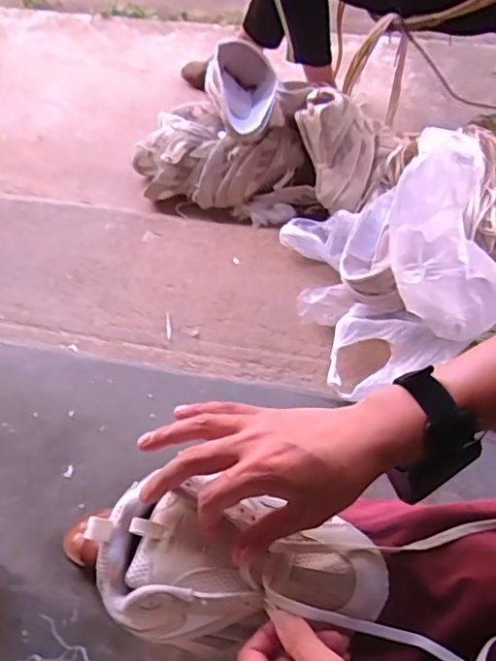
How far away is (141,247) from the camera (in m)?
1.279

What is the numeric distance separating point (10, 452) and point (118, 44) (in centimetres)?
123.9

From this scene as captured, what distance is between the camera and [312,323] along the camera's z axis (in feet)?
3.586

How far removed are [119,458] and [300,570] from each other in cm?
64.3

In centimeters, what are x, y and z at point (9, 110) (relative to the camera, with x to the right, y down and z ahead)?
(-60.0, -53.4, 164.7)

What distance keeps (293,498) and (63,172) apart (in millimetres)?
1321

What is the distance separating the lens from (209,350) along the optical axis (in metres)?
1.111

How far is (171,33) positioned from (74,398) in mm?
1171

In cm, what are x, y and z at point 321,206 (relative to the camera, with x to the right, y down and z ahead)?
(16.2, -23.9, 125.3)

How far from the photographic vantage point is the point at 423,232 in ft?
2.937

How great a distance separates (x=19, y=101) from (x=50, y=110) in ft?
0.342

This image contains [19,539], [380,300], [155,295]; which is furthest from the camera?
[155,295]

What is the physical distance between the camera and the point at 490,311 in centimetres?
90.1

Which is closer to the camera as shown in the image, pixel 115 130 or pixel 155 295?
pixel 155 295

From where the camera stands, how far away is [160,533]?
411mm

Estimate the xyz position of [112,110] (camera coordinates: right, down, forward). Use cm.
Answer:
(-33.4, -53.2, 161.3)

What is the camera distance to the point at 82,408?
106.2cm

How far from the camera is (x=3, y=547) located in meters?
0.927

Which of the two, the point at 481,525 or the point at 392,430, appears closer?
the point at 392,430

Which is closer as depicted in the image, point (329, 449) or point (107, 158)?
point (329, 449)

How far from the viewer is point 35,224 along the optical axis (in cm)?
134.3

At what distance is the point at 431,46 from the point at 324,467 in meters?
1.424

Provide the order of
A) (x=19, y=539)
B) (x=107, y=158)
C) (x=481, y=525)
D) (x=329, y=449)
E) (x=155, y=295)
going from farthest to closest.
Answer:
(x=107, y=158) → (x=155, y=295) → (x=19, y=539) → (x=481, y=525) → (x=329, y=449)
